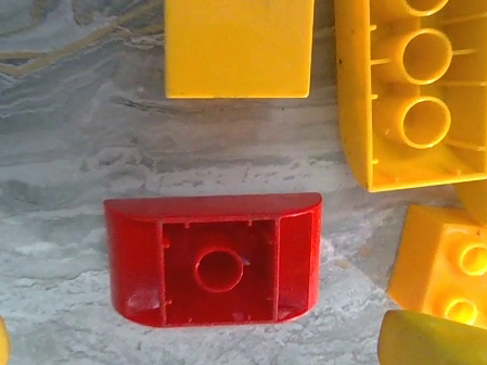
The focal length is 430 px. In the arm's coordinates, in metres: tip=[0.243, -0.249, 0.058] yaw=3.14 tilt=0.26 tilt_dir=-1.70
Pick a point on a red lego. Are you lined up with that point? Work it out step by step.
Red lego: pixel (213, 260)
Going straight down, the gripper lands at: (188, 289)
Gap right in the picture ≈ 0.007 m
Gap up in the picture ≈ 0.007 m
Picture right, in the arm's axes = (cos(yaw), sin(yaw)) = (cos(3.14), sin(3.14)) = (-1.000, 0.002)
Picture up, in the arm's axes = (-sin(yaw), cos(yaw)) = (-0.002, -1.000)
Move = gap right × picture right + gap up × picture up = 0.007 × (-1.000, 0.002) + 0.007 × (-0.002, -1.000) = (-0.007, -0.007) m
Target = tip + move = (0.243, -0.249) + (-0.007, -0.007) = (0.236, -0.256) m
Distance to move = √((-0.007)² + (-0.007)²) = 0.010 m
Lined up (within 0.02 m)? 0.010 < 0.02, so yes
